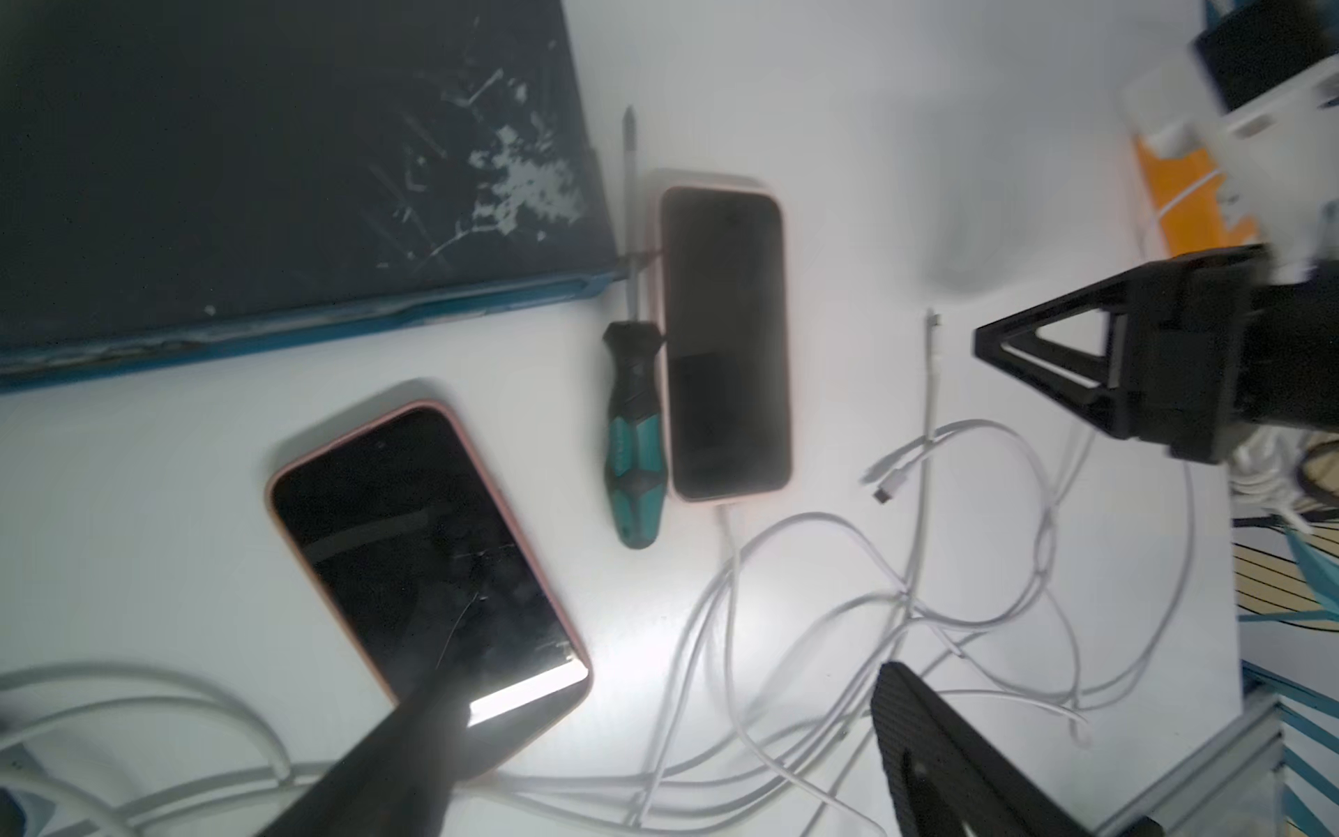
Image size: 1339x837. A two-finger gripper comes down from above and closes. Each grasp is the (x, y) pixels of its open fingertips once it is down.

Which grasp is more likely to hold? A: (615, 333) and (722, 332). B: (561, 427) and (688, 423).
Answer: B

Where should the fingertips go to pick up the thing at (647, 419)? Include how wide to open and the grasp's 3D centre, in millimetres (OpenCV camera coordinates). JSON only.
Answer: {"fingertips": [[580, 442], [673, 435]], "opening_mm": 47, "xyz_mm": [-20, 10, 227]}

